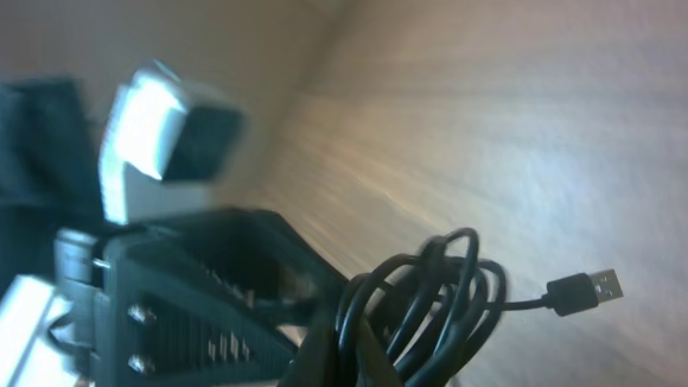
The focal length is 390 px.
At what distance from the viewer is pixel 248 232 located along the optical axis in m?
0.193

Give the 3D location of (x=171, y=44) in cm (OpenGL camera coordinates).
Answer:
(-31.6, 27.3, -70.2)

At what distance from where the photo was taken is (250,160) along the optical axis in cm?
82.1

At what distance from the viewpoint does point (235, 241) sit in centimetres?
19.2

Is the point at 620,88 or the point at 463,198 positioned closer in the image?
the point at 620,88

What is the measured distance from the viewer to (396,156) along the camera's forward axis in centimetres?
45.6

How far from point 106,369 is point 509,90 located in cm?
36.2

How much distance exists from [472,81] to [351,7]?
1.481 ft

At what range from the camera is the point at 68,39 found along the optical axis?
0.641 m

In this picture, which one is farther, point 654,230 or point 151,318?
point 654,230

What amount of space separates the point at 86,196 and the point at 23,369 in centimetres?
274.2

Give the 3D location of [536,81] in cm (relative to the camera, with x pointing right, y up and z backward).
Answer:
(16.9, 9.8, -33.5)

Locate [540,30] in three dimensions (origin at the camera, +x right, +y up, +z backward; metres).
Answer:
(0.182, 0.151, -0.354)

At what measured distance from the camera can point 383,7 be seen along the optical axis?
0.640 m

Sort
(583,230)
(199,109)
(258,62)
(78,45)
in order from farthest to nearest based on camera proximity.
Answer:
(258,62) → (78,45) → (583,230) → (199,109)

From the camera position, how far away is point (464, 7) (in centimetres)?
46.0

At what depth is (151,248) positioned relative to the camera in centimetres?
14.3

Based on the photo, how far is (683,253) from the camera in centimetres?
21.2

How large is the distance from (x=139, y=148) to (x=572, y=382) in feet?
0.888

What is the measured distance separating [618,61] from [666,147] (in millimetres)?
84

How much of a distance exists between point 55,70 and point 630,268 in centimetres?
82.3

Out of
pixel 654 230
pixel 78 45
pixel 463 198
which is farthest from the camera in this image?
pixel 78 45
